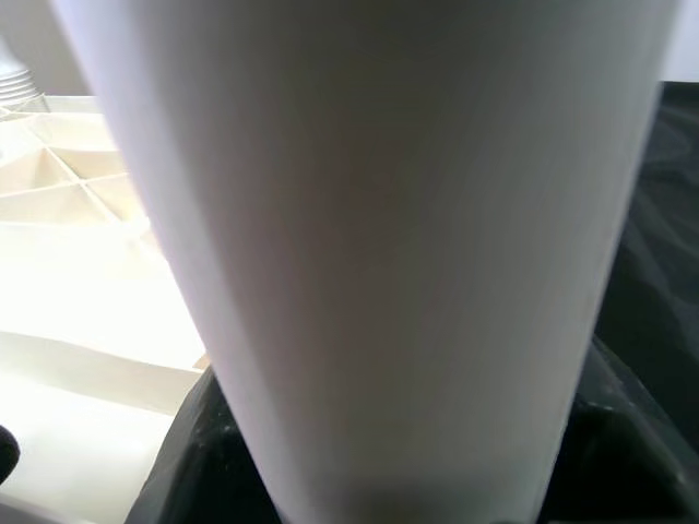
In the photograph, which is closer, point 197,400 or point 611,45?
point 611,45

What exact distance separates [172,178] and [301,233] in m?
0.017

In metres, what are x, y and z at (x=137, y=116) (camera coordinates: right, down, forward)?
(-0.023, -0.015, 0.048)

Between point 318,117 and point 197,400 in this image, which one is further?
point 197,400

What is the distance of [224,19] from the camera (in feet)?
0.132

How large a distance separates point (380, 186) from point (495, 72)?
1.5 cm

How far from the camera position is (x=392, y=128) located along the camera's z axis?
4.3 centimetres

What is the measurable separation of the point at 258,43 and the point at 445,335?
37 millimetres

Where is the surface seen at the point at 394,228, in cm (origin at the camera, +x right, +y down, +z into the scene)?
(0.5, -0.3, 4.7)

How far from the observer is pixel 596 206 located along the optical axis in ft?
0.171

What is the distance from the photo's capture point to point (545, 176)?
0.047m

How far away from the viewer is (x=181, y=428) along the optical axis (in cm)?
6.3

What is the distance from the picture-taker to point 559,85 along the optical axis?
0.143 feet

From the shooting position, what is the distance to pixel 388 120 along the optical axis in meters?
0.043

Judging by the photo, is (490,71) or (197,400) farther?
(197,400)

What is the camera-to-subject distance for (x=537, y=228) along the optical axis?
4.9 centimetres

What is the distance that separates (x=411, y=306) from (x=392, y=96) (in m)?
0.023

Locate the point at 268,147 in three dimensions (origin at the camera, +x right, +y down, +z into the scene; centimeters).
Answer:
(-0.8, -1.1, 4.5)

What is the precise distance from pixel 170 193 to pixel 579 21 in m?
0.046

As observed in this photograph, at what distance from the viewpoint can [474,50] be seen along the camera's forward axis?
0.134 feet
